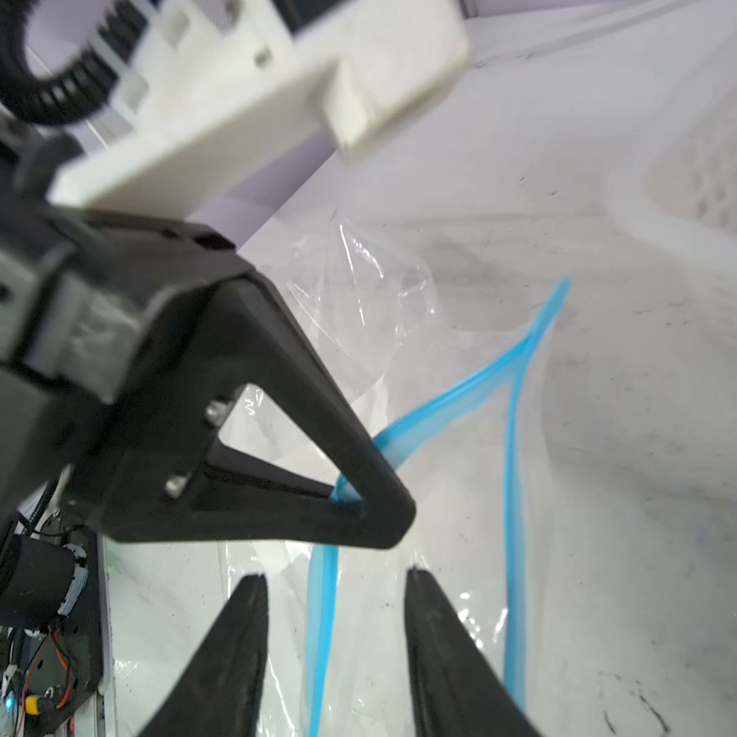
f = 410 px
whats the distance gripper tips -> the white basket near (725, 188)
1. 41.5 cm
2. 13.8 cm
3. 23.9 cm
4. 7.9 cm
3
